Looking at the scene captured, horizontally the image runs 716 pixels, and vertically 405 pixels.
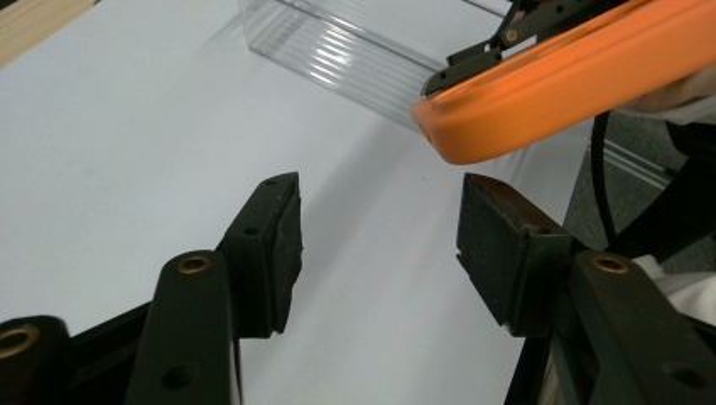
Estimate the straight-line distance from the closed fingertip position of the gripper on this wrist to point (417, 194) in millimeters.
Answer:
205

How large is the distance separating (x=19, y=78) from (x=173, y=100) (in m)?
0.135

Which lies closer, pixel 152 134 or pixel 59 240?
pixel 59 240

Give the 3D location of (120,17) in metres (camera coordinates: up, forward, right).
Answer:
(0.188, 0.369, -0.241)

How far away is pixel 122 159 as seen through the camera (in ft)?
0.985

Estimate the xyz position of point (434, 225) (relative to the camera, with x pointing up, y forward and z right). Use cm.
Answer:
(-1.8, 30.1, 6.3)

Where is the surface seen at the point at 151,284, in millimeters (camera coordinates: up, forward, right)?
(-58, 259, -147)

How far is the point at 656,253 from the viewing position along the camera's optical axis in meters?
0.478

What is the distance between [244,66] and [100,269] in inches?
8.54

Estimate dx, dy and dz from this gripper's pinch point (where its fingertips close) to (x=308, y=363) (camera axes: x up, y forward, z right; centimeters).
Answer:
(-10.6, 13.4, -4.3)

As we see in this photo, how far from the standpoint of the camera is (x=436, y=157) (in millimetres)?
331

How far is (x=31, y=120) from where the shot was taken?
12.10 inches

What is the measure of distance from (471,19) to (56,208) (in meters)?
0.442

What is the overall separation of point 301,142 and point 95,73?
0.669 feet

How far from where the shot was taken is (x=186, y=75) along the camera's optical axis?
345 millimetres

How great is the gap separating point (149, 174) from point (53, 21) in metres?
0.246

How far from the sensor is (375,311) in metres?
0.266

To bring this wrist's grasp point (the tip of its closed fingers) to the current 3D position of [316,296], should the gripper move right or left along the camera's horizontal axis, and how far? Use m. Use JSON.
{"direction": "left", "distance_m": 0.040}

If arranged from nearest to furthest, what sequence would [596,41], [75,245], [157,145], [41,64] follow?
[596,41] → [75,245] → [157,145] → [41,64]

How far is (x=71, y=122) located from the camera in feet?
1.019

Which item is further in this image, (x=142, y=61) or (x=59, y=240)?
(x=142, y=61)

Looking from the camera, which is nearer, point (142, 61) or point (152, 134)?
point (152, 134)

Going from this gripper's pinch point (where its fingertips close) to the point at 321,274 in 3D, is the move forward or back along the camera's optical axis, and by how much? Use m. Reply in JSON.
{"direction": "forward", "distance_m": 0.162}

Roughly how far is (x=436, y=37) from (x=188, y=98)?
10.38 inches

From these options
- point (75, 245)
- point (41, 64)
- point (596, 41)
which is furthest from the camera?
point (41, 64)

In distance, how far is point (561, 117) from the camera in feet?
0.251

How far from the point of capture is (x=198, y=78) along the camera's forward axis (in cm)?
34.5
